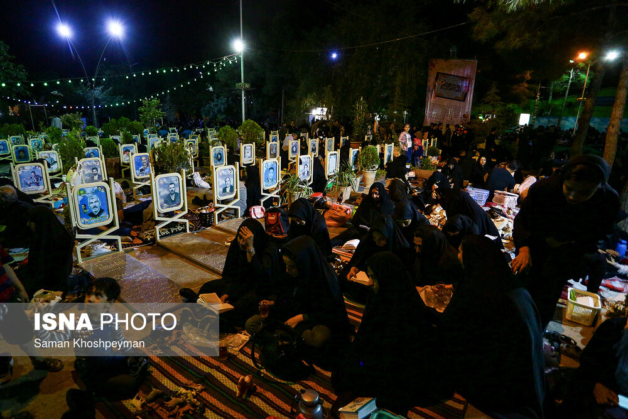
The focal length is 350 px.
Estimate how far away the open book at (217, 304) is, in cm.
369.1
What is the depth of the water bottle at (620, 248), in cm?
521.9
